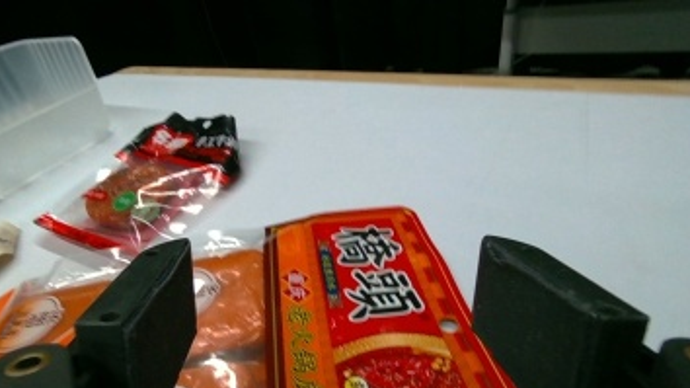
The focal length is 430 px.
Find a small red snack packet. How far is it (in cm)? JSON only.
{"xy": [176, 166], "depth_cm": 30.9}
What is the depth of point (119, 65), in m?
1.47
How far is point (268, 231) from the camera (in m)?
0.25
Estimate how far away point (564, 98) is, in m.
0.32
